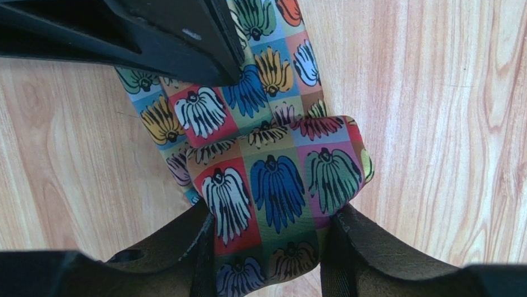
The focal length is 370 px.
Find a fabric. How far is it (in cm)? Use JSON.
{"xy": [274, 160], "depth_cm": 11.3}
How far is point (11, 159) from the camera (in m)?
0.151
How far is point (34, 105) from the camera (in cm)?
14.4
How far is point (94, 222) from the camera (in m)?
0.162
